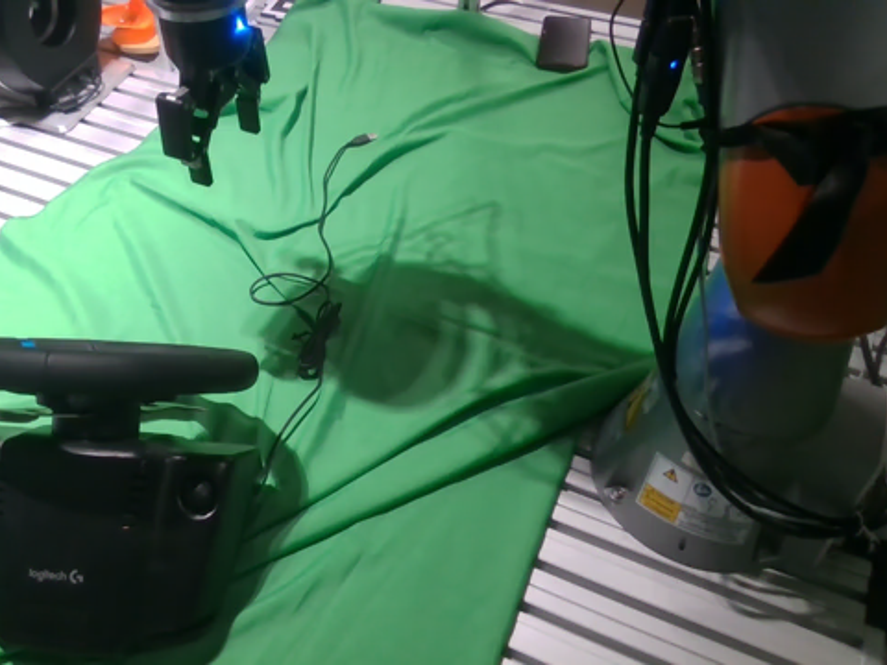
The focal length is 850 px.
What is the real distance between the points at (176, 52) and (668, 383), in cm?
49.7
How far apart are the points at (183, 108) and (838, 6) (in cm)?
48.3
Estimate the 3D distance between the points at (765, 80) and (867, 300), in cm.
13.9
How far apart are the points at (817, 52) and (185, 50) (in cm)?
47.5
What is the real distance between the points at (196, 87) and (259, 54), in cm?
10.0
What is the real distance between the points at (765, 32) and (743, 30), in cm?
1.4
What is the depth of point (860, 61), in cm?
44.7
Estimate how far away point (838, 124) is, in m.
0.460
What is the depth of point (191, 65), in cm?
72.6
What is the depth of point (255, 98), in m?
0.840
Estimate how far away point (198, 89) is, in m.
0.740
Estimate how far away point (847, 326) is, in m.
0.499
